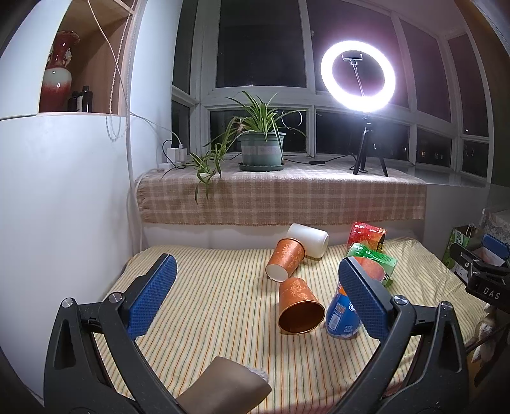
Input: Looking at the orange patterned cup seen at [289, 252], how wide is it?
Output: ~0.059 metres
Input: What is the distance between the camera and the striped cloth seen at [220, 308]?
Output: ~0.317 metres
Input: How far is the orange patterned cup seen at [289, 252] away from the striped cloth seen at [220, 308]?
Output: ~0.181 metres
Input: what length is the orange patterned cup seen at [289, 252]
Output: ~0.101 metres
